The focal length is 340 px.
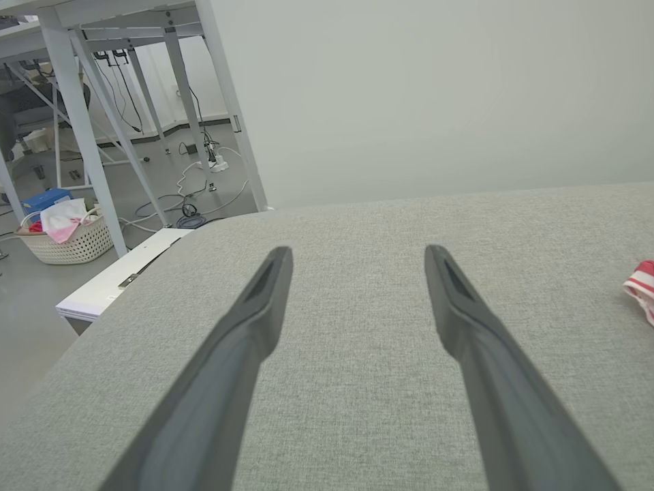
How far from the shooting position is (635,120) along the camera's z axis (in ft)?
1.816

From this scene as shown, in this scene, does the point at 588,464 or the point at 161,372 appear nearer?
the point at 588,464

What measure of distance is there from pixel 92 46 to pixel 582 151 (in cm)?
200.3

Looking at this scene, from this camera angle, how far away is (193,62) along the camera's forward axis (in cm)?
251.8

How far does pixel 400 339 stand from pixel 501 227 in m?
0.189

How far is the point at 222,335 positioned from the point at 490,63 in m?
0.660

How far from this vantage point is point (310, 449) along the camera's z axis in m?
0.208

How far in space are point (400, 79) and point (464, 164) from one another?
21.4cm

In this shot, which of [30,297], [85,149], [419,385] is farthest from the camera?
[30,297]

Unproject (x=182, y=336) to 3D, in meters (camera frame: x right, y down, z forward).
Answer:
(-0.132, 0.083, 0.312)

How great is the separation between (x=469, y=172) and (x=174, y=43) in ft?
4.391

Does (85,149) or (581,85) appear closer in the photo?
(581,85)

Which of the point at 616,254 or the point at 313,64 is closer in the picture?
the point at 616,254

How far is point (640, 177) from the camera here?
23.88 inches

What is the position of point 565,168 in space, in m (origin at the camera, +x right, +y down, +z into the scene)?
(0.478, -0.155, 0.626)

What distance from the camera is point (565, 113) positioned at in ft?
1.870

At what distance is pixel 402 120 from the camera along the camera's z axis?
2.070 feet

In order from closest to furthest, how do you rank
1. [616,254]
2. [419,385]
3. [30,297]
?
[419,385]
[616,254]
[30,297]

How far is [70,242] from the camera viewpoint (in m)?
1.202

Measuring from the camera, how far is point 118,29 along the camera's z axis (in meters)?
1.181

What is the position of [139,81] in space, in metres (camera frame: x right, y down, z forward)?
(-1.323, -1.159, 2.328)

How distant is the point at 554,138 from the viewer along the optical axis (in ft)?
1.967

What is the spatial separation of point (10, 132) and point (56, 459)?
2443 mm
